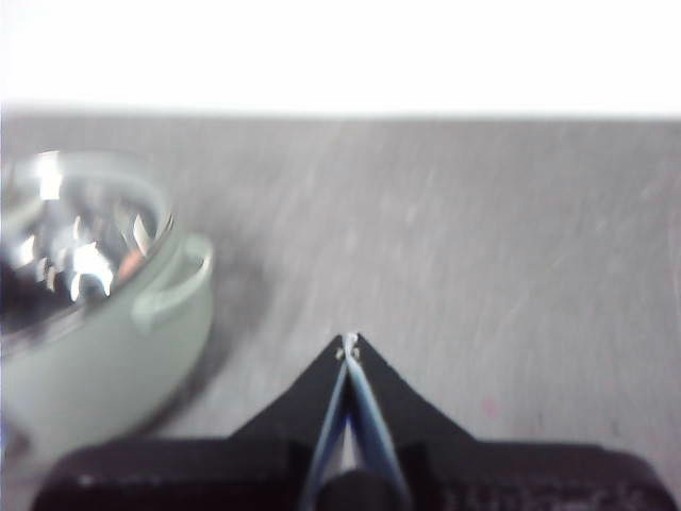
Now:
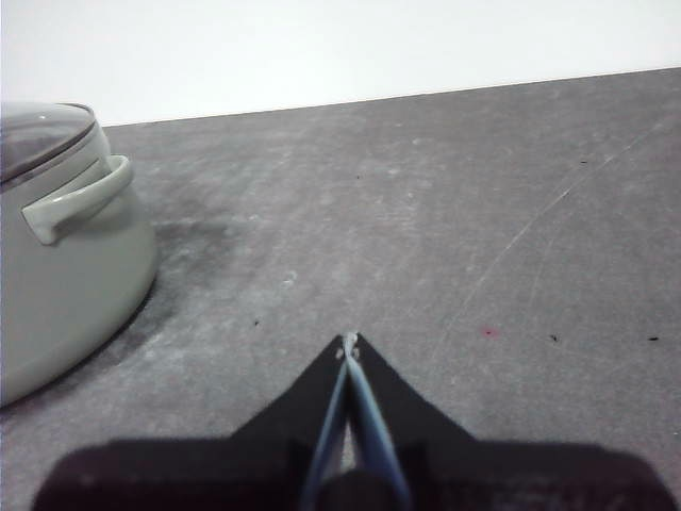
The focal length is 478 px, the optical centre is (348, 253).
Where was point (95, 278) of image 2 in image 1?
[175, 347]
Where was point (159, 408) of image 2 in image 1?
hidden
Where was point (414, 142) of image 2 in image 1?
[429, 179]
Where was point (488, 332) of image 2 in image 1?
[490, 411]
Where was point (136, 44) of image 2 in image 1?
[160, 40]
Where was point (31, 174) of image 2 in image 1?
[136, 278]
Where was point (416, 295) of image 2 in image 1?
[433, 362]
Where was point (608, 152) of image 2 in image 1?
[601, 218]
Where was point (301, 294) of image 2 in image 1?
hidden
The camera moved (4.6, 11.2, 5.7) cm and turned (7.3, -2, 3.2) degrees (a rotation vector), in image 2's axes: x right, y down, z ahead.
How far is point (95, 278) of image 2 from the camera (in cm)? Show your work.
Same point in image 1: (175, 347)
Lens distortion: small
Corrected for the turn = (175, 347) rotated by (-7.3, 2, -3.2) degrees = (195, 420)
Shift in y = 420 - 278 = 142 px
Pixels from centre = 420 - 253 = 167 px
Depth = (focal length × move down - pixels from centre × move ahead) / shift = (478 × 11.2 - 167 × 5.7) / 142 = (5353.6 - 951.9) / 142 = 4401.7 / 142 = 31.0 cm
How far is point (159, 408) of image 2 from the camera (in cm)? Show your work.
Same point in image 1: hidden, so can't triangulate
Estimated depth ≈ 29.0 cm
